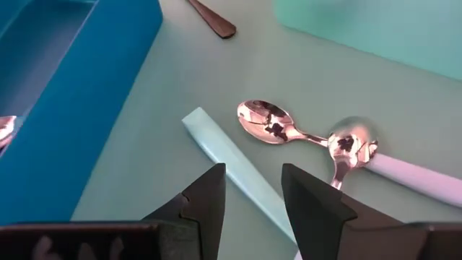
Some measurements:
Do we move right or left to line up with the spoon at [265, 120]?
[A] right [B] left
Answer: [A] right
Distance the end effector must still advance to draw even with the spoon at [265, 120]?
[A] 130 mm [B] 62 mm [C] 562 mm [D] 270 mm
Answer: [B] 62 mm
